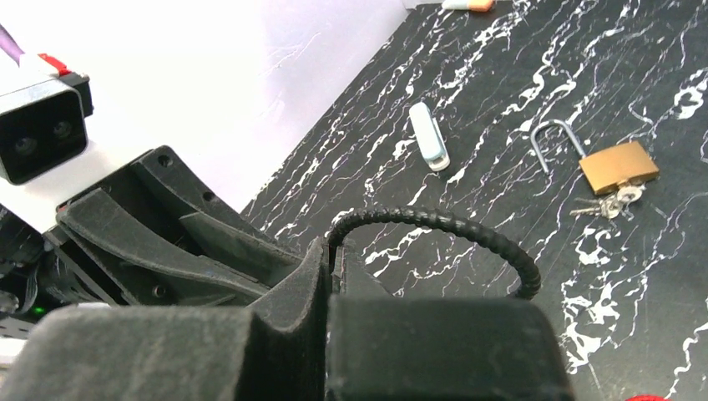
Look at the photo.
The spot at (685, 153) — depth, in centimeters? 35.7 cm
distance from camera to the spot at (461, 175), in centimeters? 49.3 cm
The spot at (296, 32) is how far from the spot at (27, 87), in centimeters? 64.4 cm
Please tell me the depth of the spot at (186, 290) as seen from the camera. Use centimeters. 19.2 cm
How far is the spot at (419, 114) from where the picture was taken, in centimeters? 53.2 cm
